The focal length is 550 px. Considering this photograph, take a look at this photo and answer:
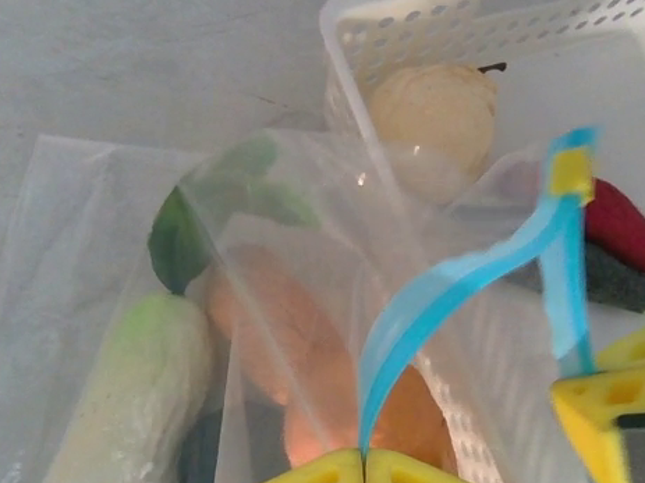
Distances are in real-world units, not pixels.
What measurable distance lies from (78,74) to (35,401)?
18.0 centimetres

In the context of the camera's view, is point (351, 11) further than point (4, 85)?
No

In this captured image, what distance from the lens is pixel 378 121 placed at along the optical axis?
0.277m

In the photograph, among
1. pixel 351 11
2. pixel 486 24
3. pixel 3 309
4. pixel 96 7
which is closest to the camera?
pixel 351 11

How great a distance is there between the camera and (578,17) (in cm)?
34.4

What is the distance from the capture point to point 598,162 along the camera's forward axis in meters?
0.344

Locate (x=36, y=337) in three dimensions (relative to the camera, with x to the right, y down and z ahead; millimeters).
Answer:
(-143, 49, 282)

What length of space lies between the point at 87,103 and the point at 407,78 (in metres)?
0.179

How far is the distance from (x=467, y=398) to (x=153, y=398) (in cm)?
16.4

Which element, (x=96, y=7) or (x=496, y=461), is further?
(x=96, y=7)

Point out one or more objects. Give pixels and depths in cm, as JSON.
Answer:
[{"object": "zip-top bag", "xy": [64, 247], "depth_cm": 29.6}]

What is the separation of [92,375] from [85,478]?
4.8 centimetres

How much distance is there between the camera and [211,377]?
0.277 meters

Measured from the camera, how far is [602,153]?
0.347 metres

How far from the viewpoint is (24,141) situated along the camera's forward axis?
309 mm

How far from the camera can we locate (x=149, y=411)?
0.251 meters

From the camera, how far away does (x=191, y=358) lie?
0.266 m

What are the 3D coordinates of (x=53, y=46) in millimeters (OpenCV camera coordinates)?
(-152, -110, 327)
